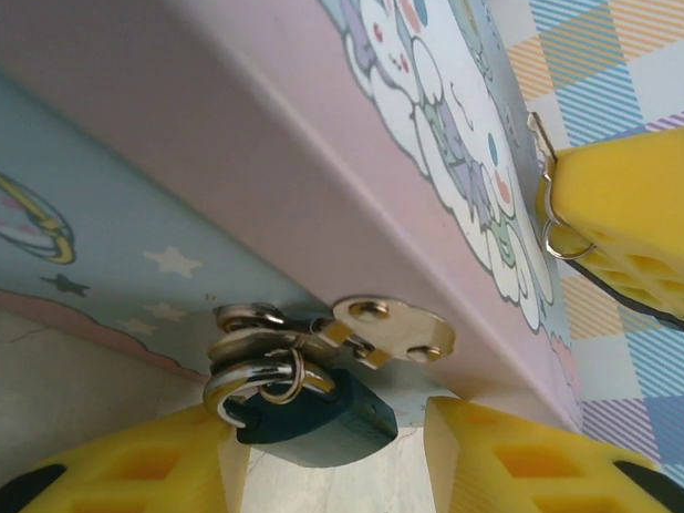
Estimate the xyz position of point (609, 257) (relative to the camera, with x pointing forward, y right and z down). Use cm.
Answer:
(11.0, 6.7, 0.0)

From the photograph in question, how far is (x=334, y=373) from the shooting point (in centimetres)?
7.9

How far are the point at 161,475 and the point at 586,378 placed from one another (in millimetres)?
669

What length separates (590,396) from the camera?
60.7 cm

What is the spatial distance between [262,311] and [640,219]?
0.085 metres

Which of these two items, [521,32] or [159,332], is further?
[521,32]

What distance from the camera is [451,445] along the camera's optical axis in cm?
7.5

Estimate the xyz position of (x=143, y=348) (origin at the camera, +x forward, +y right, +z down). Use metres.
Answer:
(0.086, -0.040, 0.018)

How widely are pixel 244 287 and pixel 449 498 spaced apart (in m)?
0.053

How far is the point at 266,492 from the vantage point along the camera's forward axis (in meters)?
0.115

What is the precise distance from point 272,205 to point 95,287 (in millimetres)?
38

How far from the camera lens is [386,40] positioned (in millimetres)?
54

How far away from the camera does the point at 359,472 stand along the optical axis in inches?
5.94

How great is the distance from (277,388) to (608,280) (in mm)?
103

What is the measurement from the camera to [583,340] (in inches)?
24.00

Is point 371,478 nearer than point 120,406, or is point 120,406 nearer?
point 120,406

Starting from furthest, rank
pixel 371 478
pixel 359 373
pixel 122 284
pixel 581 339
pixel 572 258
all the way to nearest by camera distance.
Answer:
pixel 581 339 → pixel 371 478 → pixel 572 258 → pixel 359 373 → pixel 122 284

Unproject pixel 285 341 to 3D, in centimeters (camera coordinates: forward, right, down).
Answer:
(6.8, -0.9, 1.3)

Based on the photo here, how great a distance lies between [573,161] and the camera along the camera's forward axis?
4.05 inches

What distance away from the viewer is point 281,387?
7.0 centimetres

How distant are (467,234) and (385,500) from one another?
0.441 feet

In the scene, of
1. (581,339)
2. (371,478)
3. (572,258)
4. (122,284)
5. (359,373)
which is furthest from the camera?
(581,339)
